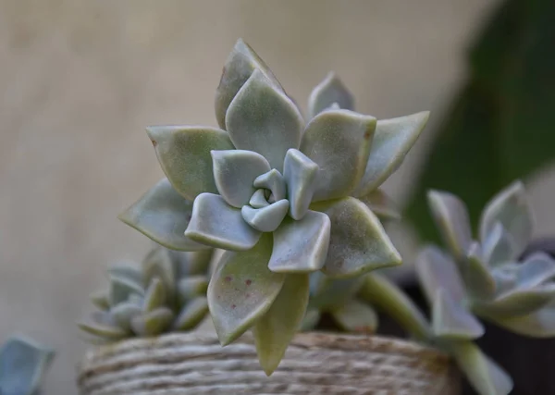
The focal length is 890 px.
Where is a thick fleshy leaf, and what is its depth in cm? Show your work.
Position in the image: (242, 290)
Opposite edges: (220, 341), (268, 233)
Span in the image = √((268 - 220)² + (341 - 233)²) = 118 px
True span ≈ 3.0 cm
Distance from the camera = focal length × true span / span in the image = 890 × 3.0 / 118 = 22.6 cm
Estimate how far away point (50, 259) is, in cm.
38.0
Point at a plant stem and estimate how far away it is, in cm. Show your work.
Position in the image: (396, 305)
Opposite edges: (364, 277), (432, 338)
Span in the image = √((432 - 364)² + (338 - 277)²) = 91 px
True span ≈ 3.0 cm
Distance from the camera = focal length × true span / span in the image = 890 × 3.0 / 91 = 29.3 cm
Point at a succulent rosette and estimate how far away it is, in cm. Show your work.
Position in the image: (276, 195)
Opposite edges: (215, 326), (337, 79)
Span in the image = √((337 - 215)² + (326 - 79)²) = 275 px
True span ≈ 7.1 cm
Distance from the camera = focal length × true span / span in the image = 890 × 7.1 / 275 = 23.0 cm
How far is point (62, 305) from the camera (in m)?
0.382
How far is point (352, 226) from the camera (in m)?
0.224
